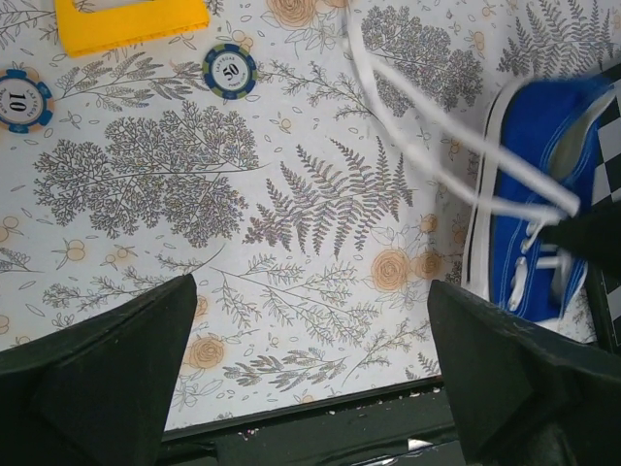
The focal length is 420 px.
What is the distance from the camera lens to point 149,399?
4.41 inches

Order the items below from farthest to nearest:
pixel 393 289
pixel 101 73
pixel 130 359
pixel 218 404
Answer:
pixel 393 289
pixel 218 404
pixel 101 73
pixel 130 359

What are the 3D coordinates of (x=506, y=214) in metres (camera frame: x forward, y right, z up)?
(0.341, 0.162, 0.016)

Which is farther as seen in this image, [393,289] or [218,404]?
[393,289]

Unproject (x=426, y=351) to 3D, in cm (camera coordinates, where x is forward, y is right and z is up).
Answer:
(40.7, 11.4, -11.7)

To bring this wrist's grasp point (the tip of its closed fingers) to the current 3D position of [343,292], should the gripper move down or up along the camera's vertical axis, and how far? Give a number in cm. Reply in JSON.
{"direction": "down", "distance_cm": 3.2}

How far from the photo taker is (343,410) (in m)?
0.38

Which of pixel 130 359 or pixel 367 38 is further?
pixel 367 38

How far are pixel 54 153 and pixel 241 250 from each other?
5.71 inches

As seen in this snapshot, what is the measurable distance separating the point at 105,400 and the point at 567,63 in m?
0.49

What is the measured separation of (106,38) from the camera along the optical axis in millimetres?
271

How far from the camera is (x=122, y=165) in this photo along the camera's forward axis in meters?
0.30

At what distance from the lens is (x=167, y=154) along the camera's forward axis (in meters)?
0.31

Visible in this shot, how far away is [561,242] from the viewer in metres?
0.34

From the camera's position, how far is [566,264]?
365 mm

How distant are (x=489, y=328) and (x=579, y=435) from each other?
35mm

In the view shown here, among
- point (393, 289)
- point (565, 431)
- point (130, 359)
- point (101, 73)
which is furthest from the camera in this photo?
point (393, 289)

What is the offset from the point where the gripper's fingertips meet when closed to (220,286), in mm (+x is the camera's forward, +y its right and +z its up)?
(183, -71, -23)

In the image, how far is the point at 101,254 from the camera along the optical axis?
301mm

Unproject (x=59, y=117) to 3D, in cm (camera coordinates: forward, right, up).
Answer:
(28.2, -16.9, 7.7)

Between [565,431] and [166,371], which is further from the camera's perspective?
[166,371]

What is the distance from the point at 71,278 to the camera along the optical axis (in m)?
0.30

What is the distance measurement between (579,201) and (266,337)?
282 mm

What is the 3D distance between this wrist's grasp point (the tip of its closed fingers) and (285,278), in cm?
20.2

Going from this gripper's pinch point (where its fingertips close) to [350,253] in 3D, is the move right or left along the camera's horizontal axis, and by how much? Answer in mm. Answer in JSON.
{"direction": "right", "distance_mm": 35}

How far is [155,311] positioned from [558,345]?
10.0 cm

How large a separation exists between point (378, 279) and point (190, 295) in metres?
0.25
